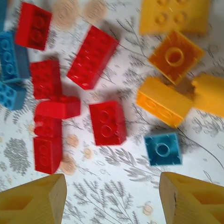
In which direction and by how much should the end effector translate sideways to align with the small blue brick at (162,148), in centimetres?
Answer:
right 5.0
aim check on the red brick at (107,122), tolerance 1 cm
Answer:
no
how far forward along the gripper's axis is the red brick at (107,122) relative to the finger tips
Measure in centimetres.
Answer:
10.3
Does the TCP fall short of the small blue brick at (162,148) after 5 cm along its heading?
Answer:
yes
